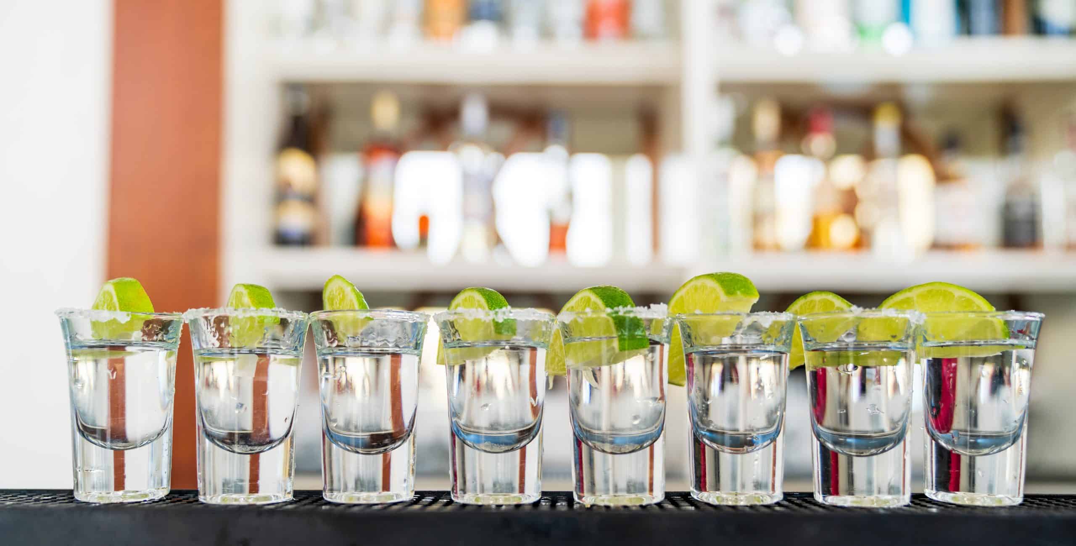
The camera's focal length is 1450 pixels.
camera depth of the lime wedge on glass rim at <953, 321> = 0.534m
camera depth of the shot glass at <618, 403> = 0.530m
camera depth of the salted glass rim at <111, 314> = 0.536m
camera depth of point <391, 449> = 0.536m
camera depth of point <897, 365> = 0.533m
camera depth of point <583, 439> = 0.533m
